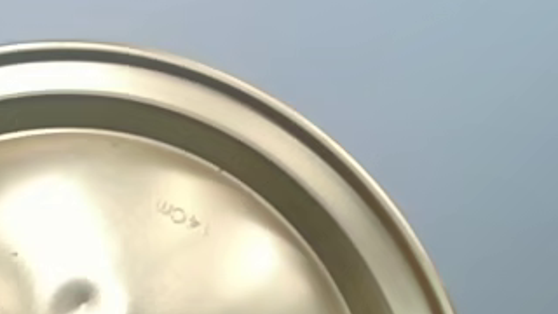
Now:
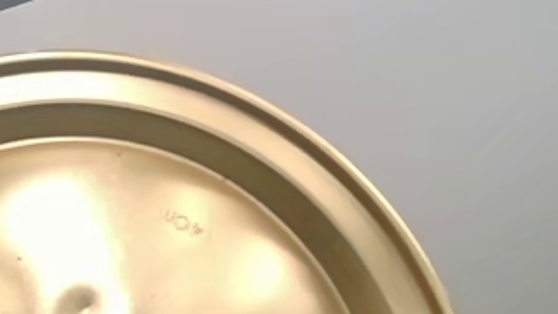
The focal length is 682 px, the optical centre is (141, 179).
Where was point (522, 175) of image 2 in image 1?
[550, 90]
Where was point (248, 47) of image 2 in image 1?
out of view
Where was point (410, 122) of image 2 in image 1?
[423, 25]
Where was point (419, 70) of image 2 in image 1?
out of view
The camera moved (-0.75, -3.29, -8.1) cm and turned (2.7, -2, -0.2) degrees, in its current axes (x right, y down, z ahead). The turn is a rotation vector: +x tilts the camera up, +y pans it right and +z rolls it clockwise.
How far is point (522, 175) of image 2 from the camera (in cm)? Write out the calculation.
Same point in image 1: (550, 90)
Lens distortion: small
Corrected for the turn = (550, 90) rotated by (-2.7, 2, 0.2) degrees = (581, 122)
Disparity in x = 581 - 522 = 59 px
Pixels from centre = 581 - 141 = 440 px
Depth = (focal length * move right - pixels from centre * move ahead) / disparity = (682 * (-0.75) - 440 * (-8.1)) / 59 = (-511.5 - (-3564)) / 59 = 3052.5 / 59 = 51.7 cm
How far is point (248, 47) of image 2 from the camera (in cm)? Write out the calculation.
Same point in image 1: out of view, so can't triangulate
Estimated depth ≈ 48.1 cm
